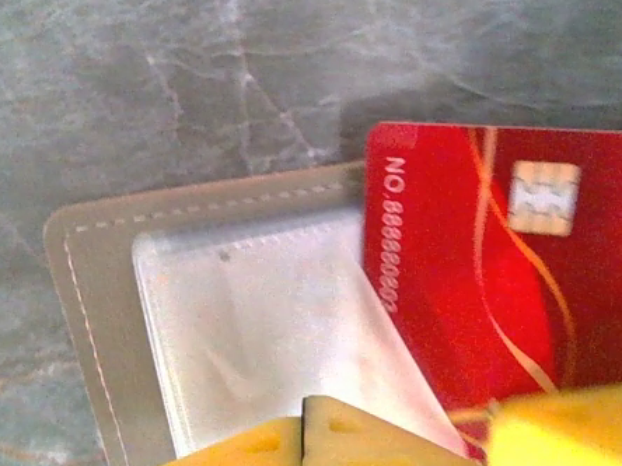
(1) Estimate the camera's range to the point at 53,129. Give it in m. Tell me briefly.
Solution: Depth: 0.085 meters.
(2) Where along the depth axis is the point at 2,115, counting from the camera, in m? Answer in a sentence.
Solution: It's 0.082 meters away.
(3) Could you figure out which of the point at 223,398 and the point at 313,426 is farther away? Tell me briefly.
Solution: Looks like the point at 223,398.
(4) distance from the point at 369,287 to the point at 313,426, in m? Tell me briefly.
Solution: Estimated: 0.029 meters.
(5) Given 0.2 meters, is the point at 369,287 nearer the camera than that? Yes or no?
Solution: yes
(6) Could you estimate how far the point at 464,14 is from the camera, in m? Answer in a sentence.
Solution: It's about 0.090 meters away.
(7) For the log: distance between the point at 223,398 and the point at 53,129, in m? Tell me briefly.
Solution: 0.058 meters or so.
(8) How far is the point at 584,448 from where the picture was taken, in m? Answer in a sentence.
Solution: The depth is 0.079 meters.
